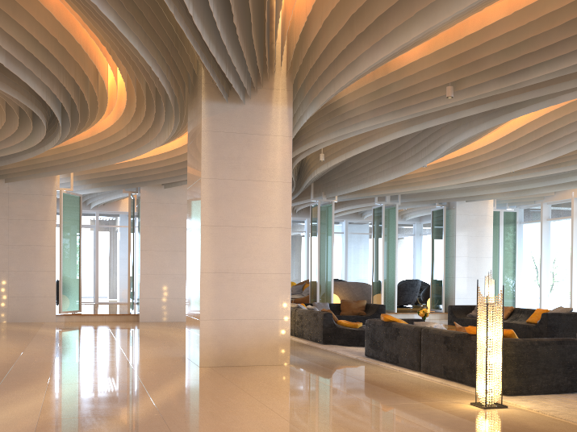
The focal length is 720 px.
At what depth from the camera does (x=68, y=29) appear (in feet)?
27.0

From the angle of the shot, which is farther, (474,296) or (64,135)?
(474,296)

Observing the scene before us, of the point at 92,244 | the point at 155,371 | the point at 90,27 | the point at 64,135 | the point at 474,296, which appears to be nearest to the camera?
the point at 90,27

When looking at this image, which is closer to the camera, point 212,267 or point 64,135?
point 212,267

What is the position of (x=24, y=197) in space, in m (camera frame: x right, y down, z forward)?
(-6.67, -0.45, 18.22)

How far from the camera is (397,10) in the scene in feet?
22.9

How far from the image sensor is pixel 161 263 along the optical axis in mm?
18759

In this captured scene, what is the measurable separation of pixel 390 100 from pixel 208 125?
8.55 feet

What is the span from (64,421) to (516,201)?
18.6m

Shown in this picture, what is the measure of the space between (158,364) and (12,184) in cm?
1045

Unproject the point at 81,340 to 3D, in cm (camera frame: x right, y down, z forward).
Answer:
(-381, 230, 1304)

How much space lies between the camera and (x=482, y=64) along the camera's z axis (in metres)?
8.66

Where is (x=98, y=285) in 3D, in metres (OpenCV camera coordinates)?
(-6.83, 2.51, 25.66)

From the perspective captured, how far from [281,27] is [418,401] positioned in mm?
5525

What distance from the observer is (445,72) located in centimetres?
925

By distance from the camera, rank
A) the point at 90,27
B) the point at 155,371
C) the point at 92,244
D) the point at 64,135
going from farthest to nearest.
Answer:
the point at 92,244
the point at 64,135
the point at 155,371
the point at 90,27

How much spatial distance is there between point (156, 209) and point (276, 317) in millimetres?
9871

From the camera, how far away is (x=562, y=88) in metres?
8.86

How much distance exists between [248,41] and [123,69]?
2416 mm

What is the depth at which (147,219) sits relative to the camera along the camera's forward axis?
1877 centimetres

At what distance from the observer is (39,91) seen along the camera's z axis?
30.7 ft

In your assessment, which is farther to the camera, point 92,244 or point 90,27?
point 92,244

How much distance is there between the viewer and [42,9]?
7778 millimetres
